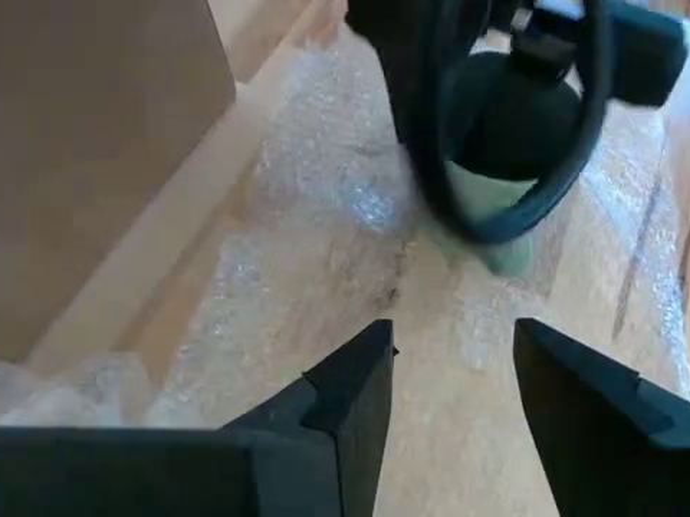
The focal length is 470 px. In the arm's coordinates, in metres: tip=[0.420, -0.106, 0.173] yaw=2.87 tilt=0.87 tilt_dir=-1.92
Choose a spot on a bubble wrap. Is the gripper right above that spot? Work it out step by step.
Bubble wrap: at (324, 216)
Spot straight below the gripper: (391, 451)
Error right in the picture ~ -0.048 m
Error up in the picture ~ 0.145 m
Picture right, in the arm's axes = (cos(yaw), sin(yaw)) = (cos(2.87), sin(2.87)) = (-0.963, 0.268)
Picture up, in the arm's axes = (-sin(yaw), cos(yaw)) = (-0.268, -0.963)
Move = error right * picture right + error up * picture up = -0.048 * (-0.963, 0.268) + 0.145 * (-0.268, -0.963) = (0.007, -0.152) m
Target = tip + move = (0.420, -0.106) + (0.007, -0.152) = (0.427, -0.258) m
Distance to move = sqrt(0.007**2 + (-0.152)**2) = 0.152 m
Lined up (within 0.02 m)? 0.152 >= 0.02, so no
